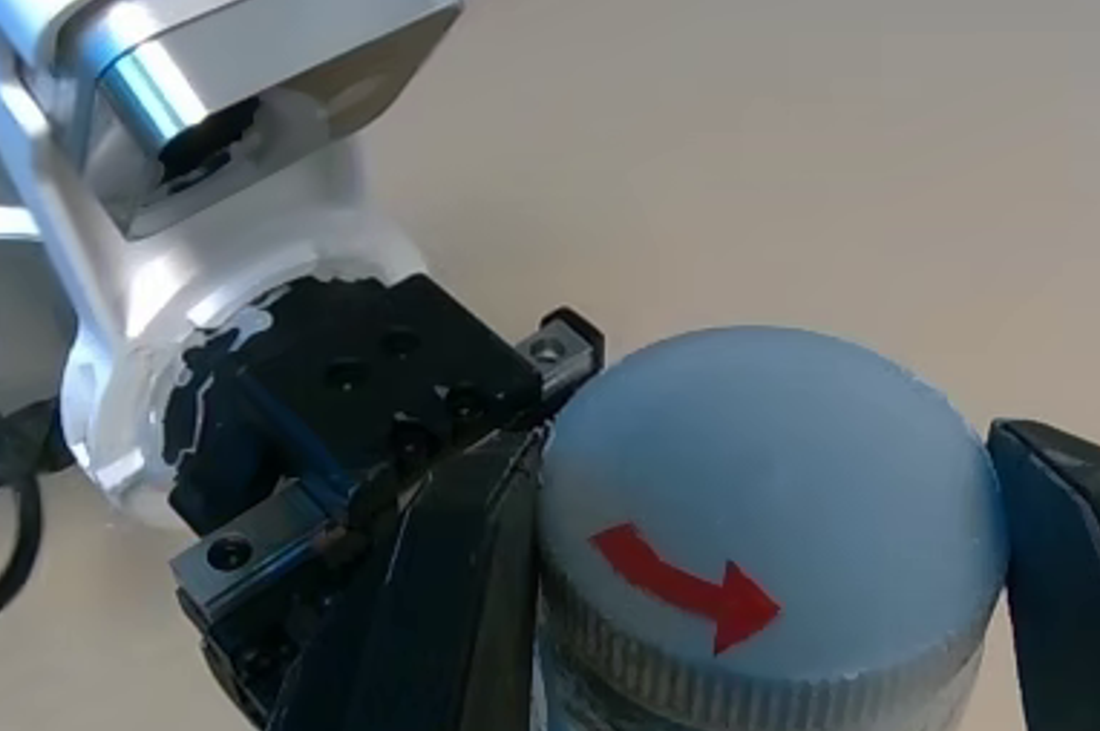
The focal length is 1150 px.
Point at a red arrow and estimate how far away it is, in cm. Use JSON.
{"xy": [686, 582], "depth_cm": 11.1}
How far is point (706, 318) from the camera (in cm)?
44.7
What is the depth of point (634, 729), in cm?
11.6
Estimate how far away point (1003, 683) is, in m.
0.335
